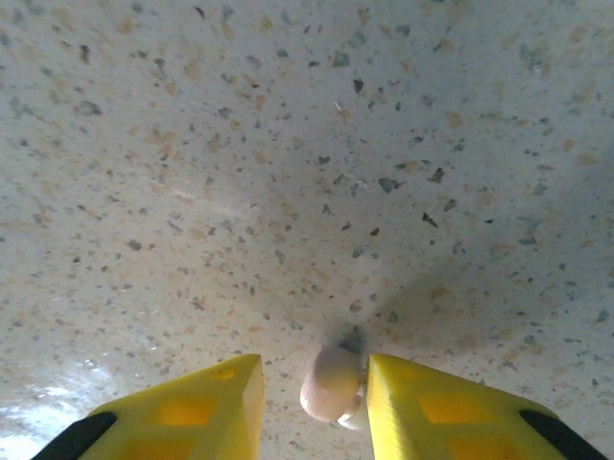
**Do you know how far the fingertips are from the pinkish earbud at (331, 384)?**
8 millimetres

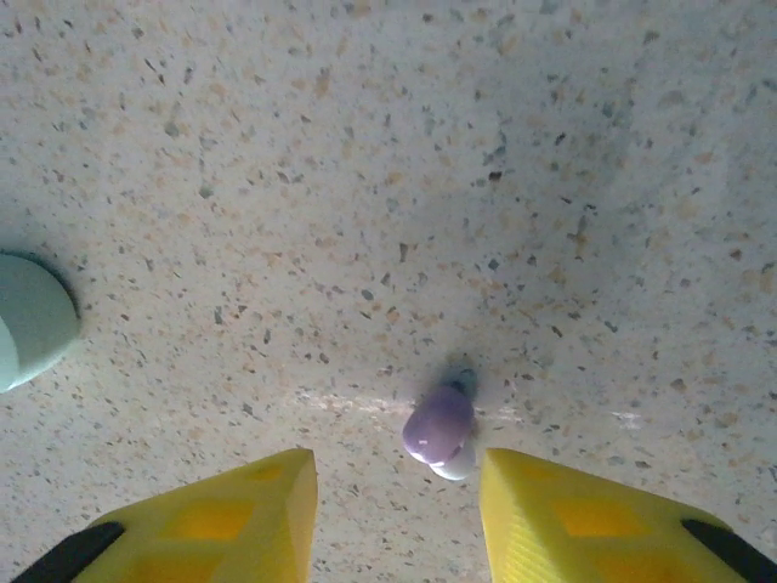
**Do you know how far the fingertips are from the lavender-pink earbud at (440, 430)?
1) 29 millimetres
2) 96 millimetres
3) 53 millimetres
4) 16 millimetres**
1

